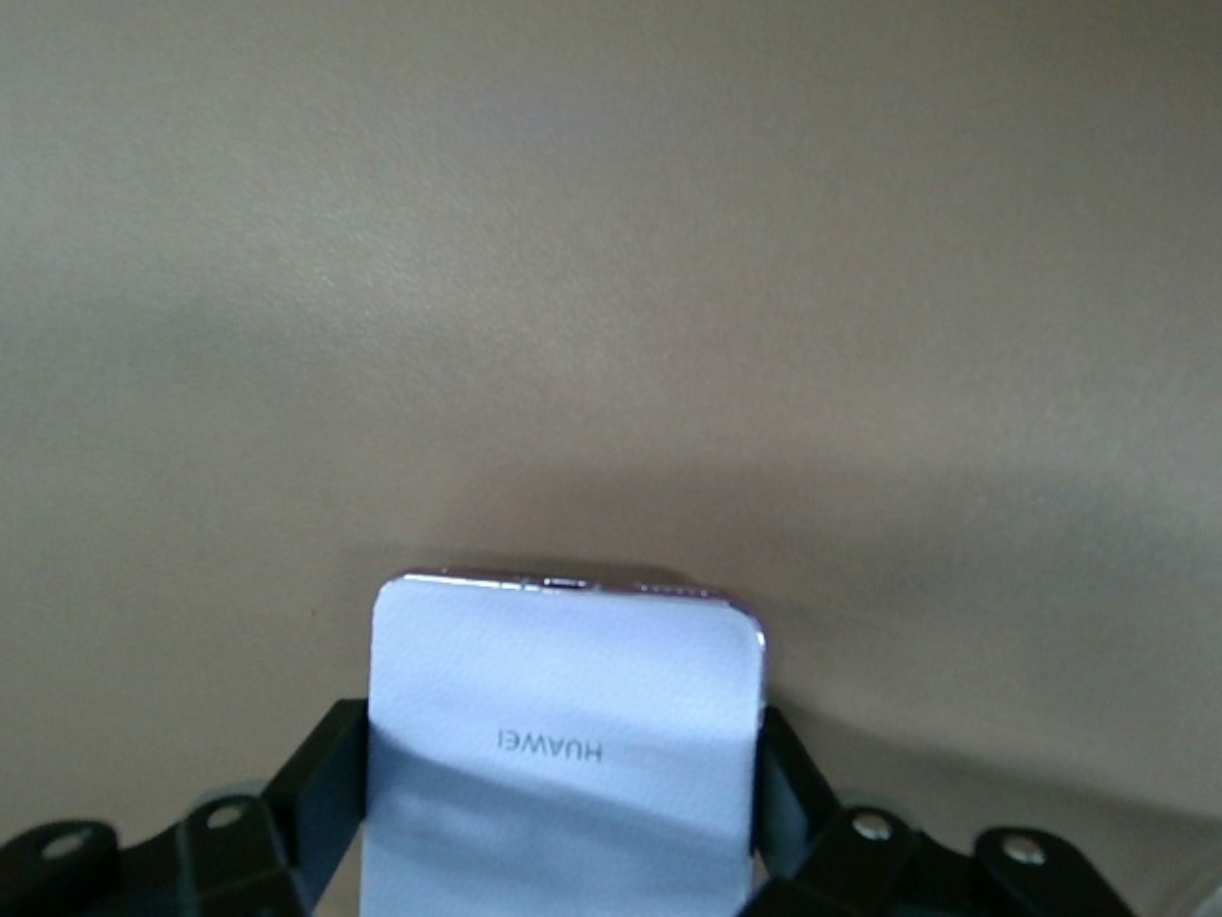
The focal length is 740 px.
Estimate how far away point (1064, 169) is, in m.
0.141
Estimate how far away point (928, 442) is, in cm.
14.7
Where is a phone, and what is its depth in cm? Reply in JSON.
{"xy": [566, 721], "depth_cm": 13.2}
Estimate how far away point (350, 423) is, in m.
0.157
